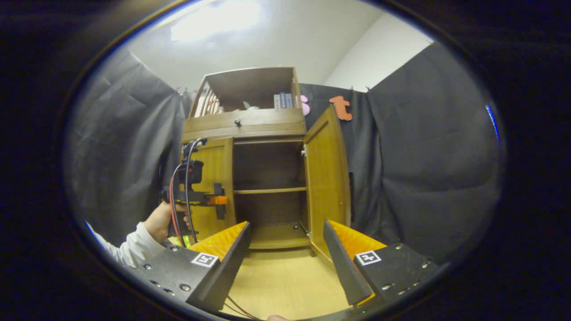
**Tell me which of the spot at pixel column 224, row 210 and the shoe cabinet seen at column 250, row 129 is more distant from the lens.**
The shoe cabinet seen at column 250, row 129

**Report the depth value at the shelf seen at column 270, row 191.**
0.551m

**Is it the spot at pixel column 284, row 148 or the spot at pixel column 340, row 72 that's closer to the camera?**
The spot at pixel column 284, row 148

